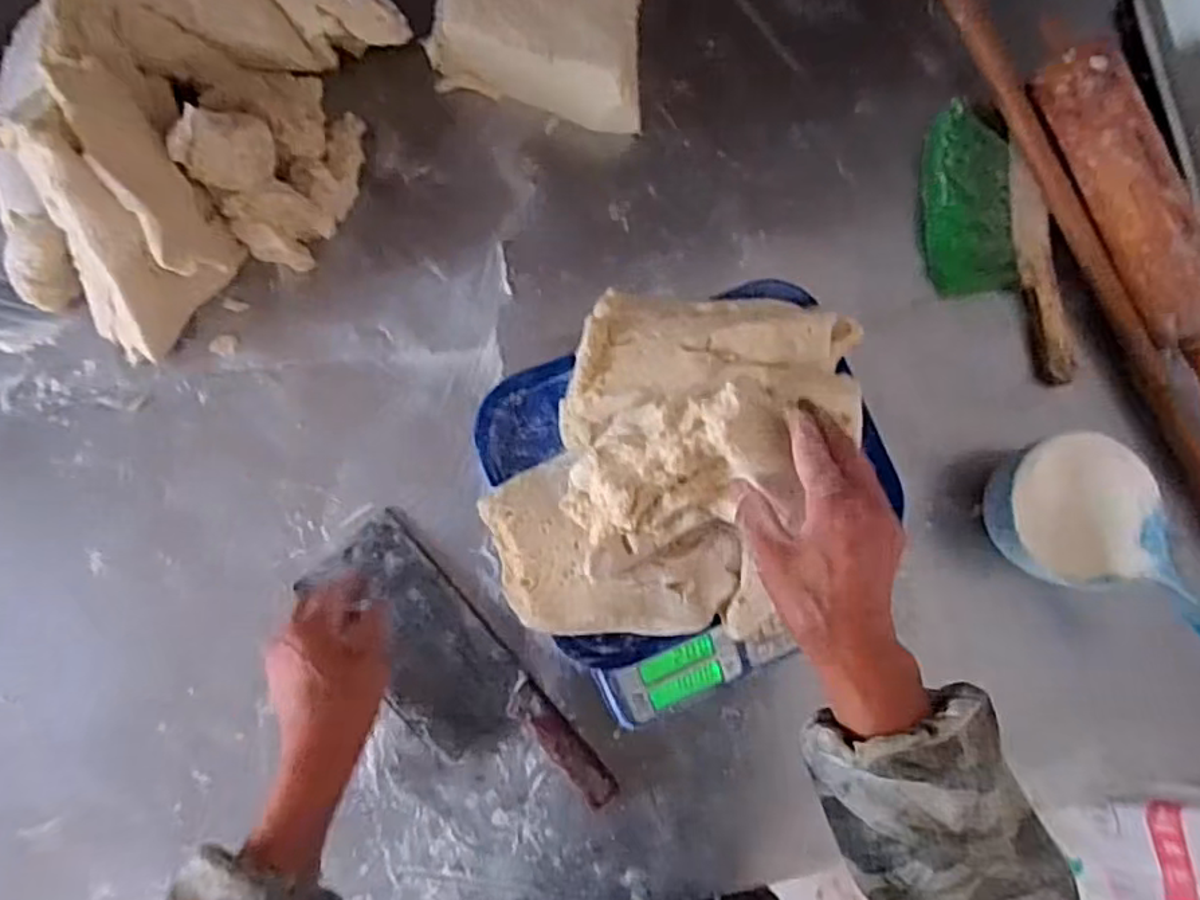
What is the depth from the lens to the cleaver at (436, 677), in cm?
64.6
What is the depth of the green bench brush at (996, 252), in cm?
71.3
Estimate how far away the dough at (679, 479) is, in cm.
52.2
